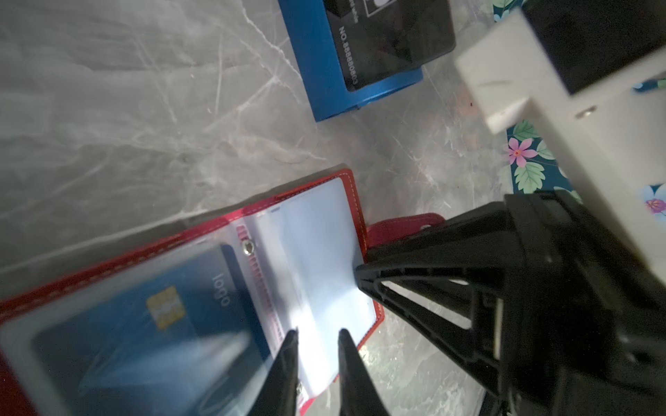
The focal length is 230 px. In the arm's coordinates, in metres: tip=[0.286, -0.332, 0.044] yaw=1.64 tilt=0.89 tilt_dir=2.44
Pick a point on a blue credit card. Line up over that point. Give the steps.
Blue credit card: pixel (165, 350)
Spot straight below the gripper: (289, 323)
Gap right in the image ≈ -0.052 m
Gap up in the image ≈ 0.002 m
Image right, in the arm's axes = (cos(yaw), sin(yaw)) = (cos(1.64), sin(1.64)) = (-0.069, 0.998)
Image up, in the arm's axes = (-sin(yaw), cos(yaw)) = (-0.998, -0.069)
Move = gap right × image right + gap up × image up = -0.052 × (-0.069, 0.998) + 0.002 × (-0.998, -0.069) = (0.002, -0.052) m
New position = tip + move = (0.286, -0.332) + (0.002, -0.052) = (0.288, -0.384) m
Distance to move = √(0.002² + (-0.052)²) = 0.052 m
Lined up before the move (within 0.02 m)? 0.052 ≥ 0.02, so no
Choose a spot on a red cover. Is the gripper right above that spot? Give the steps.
Red cover: pixel (133, 259)
Spot straight below the gripper: (289, 323)
Gap right in the image ≈ -0.063 m
Gap up in the image ≈ 0.032 m
Image right, in the arm's axes = (cos(yaw), sin(yaw)) = (cos(1.64), sin(1.64)) = (-0.069, 0.998)
Image up, in the arm's axes = (-sin(yaw), cos(yaw)) = (-0.998, -0.069)
Move = gap right × image right + gap up × image up = -0.063 × (-0.069, 0.998) + 0.032 × (-0.998, -0.069) = (-0.028, -0.065) m
New position = tip + move = (0.286, -0.332) + (-0.028, -0.065) = (0.258, -0.397) m
Distance to move = √((-0.028)² + (-0.065)²) = 0.071 m
Lined up (within 0.02 m)? 0.071 ≥ 0.02, so no
